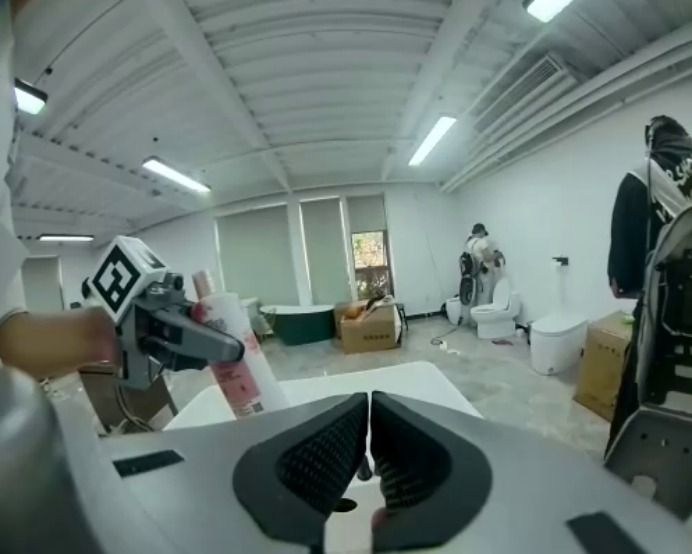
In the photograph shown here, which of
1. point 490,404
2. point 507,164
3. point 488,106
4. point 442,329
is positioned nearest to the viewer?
point 490,404

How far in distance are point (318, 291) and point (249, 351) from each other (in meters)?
3.934

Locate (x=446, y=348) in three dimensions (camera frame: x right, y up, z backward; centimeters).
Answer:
(132.1, -96.0, -251.4)

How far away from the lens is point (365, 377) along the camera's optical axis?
1192 millimetres

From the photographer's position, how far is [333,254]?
4098mm

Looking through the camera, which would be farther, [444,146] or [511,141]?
[444,146]

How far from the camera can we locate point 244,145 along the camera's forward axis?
2.378 metres

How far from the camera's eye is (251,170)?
304.5 cm

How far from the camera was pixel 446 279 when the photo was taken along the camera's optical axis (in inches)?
158.42

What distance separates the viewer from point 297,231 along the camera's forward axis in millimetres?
3955

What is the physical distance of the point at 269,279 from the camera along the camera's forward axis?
4.001 meters

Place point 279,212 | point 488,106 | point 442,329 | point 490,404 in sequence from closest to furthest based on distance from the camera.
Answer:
point 490,404 → point 488,106 → point 442,329 → point 279,212

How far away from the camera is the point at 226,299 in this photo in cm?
22.4

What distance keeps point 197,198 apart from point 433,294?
195.57 inches

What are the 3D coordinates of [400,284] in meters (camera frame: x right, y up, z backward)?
(1.085, -0.153, -4.116)

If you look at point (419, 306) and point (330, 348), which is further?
point (419, 306)

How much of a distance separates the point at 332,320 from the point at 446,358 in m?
1.940

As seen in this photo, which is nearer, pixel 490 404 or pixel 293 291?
pixel 490 404

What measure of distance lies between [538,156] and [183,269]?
20.099ft

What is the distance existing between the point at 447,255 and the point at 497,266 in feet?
3.944

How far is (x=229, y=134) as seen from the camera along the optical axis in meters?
2.090

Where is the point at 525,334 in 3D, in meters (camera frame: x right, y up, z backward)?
(2.495, -0.807, -2.264)

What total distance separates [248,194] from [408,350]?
12.201ft
